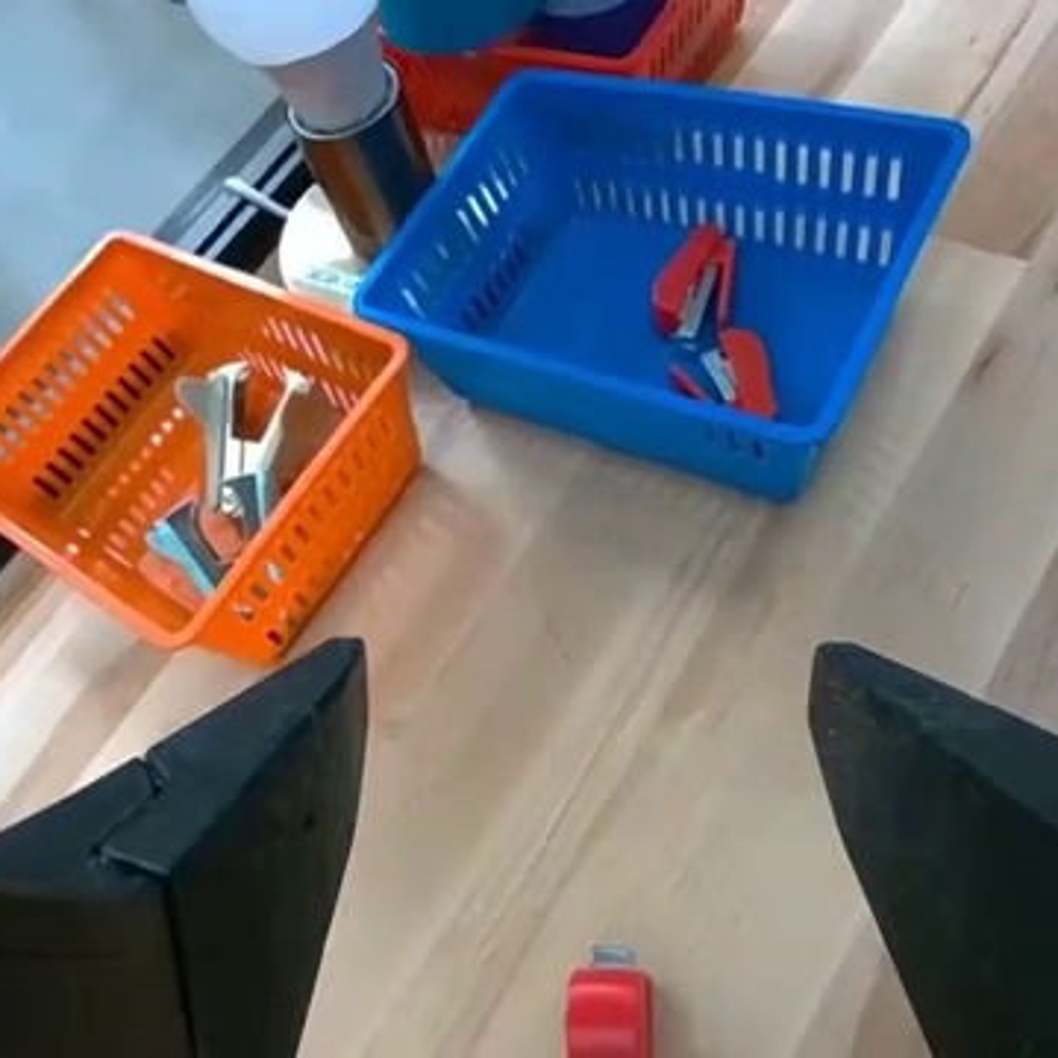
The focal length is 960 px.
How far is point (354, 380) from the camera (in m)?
0.315
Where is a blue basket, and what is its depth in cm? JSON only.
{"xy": [606, 160], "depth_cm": 33.6}
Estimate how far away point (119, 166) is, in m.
2.088
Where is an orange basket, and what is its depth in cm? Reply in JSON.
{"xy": [60, 451], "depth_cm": 36.1}
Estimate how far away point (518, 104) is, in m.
0.327
